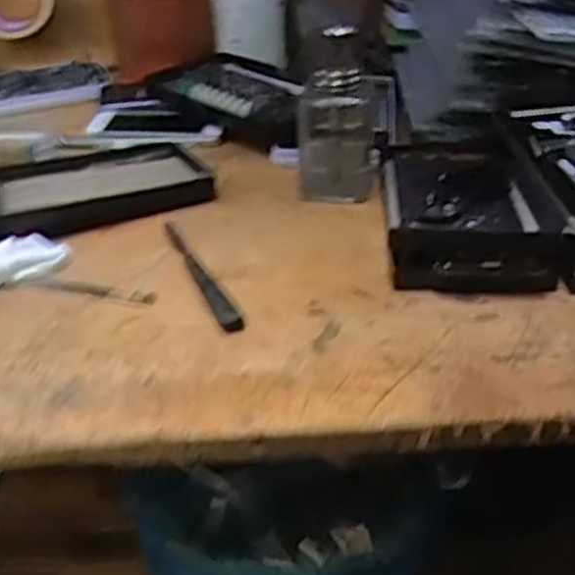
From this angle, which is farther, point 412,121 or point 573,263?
point 412,121

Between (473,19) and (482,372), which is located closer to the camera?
(482,372)

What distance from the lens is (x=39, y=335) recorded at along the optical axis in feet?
1.498

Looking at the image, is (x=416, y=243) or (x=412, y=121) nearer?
(x=416, y=243)

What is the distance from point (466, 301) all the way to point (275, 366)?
5.05 inches

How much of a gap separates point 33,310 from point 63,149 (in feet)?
0.737

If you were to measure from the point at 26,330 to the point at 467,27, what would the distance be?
1.225 feet

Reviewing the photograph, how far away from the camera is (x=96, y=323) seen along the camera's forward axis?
1.530ft

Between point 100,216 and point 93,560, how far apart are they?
1.843 feet

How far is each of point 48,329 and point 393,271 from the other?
0.212 meters

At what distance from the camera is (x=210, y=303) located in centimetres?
47.7

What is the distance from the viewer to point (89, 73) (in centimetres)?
78.6

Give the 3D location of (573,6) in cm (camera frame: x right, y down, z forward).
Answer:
(20.4, -20.1, 55.8)

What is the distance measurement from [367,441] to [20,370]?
195 mm

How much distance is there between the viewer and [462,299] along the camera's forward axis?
0.477 metres

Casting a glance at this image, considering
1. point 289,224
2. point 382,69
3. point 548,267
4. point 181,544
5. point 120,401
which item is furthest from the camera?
point 382,69

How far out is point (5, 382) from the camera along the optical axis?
1.394 feet

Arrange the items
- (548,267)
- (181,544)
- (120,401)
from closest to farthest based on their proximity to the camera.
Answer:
(120,401) → (548,267) → (181,544)

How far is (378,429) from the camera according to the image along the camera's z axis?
0.388m

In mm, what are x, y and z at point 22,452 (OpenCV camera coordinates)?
(-132, 82, 387)

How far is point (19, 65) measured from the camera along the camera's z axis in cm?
80.0

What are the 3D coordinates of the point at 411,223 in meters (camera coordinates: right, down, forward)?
(0.076, -0.039, 0.478)

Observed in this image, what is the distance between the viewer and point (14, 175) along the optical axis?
0.603m
